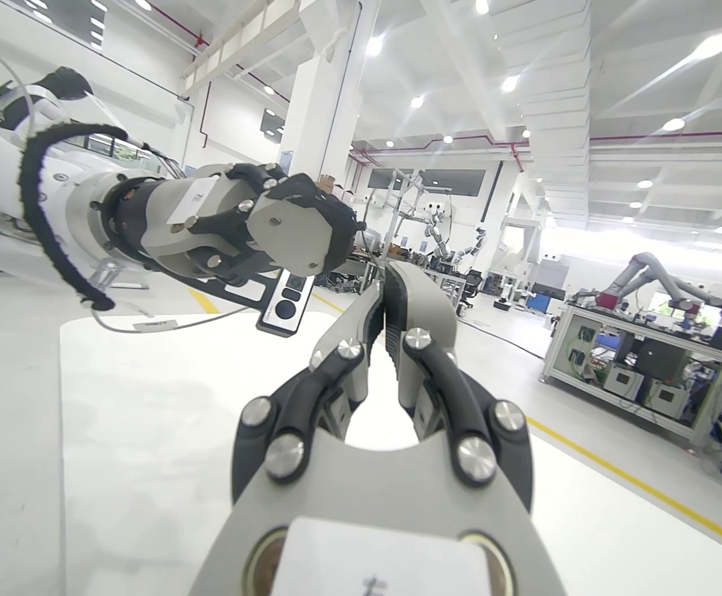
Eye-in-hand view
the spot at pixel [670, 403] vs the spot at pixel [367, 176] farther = spot at pixel [367, 176]
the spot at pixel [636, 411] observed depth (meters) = 2.35
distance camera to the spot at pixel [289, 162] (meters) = 4.38
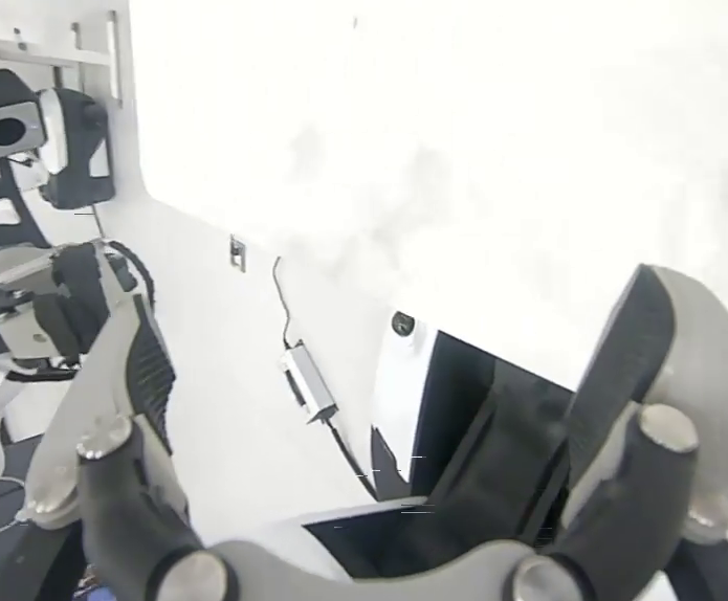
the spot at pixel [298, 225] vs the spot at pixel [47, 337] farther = spot at pixel [298, 225]
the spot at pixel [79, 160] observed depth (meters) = 2.70
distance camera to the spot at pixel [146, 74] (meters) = 0.64
